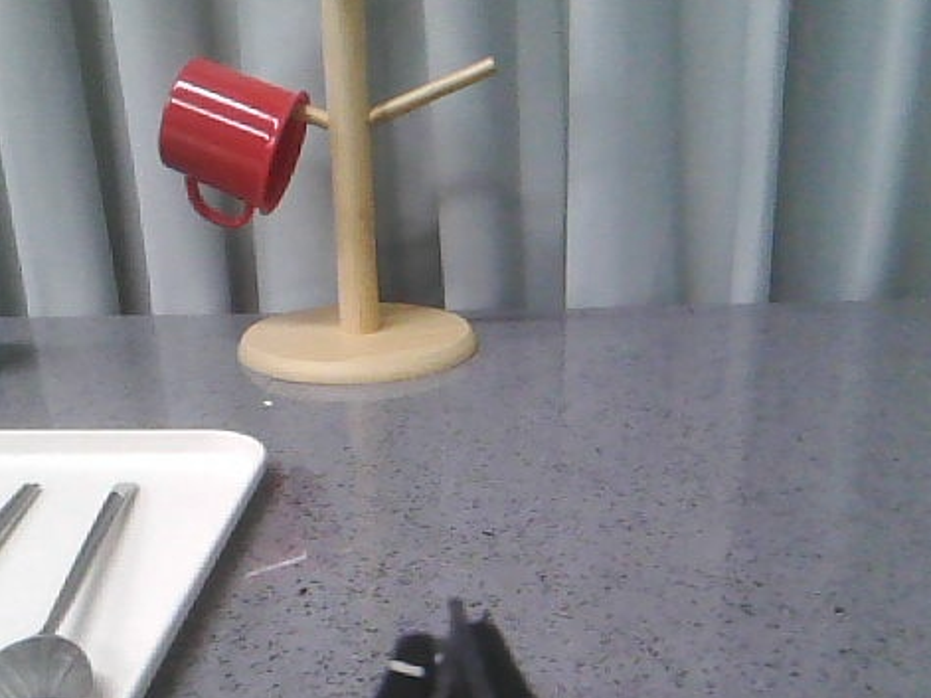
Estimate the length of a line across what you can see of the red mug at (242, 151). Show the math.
True size ~ 7.7 cm
Edge pixels: (161, 123), (294, 169)
Size in pixels = sqrt((294 - 161)**2 + (169 - 123)**2) = 141 px
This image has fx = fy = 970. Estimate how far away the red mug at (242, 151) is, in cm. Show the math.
Distance = focal length * true size / size in pixels = 970 * 7.7 / 141 = 53.0 cm
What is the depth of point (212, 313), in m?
0.71
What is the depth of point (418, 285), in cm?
72.1
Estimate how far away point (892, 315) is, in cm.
65.9
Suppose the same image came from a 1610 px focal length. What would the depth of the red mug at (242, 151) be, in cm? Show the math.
Distance = focal length * true size / size in pixels = 1610 * 7.7 / 141 = 87.9 cm
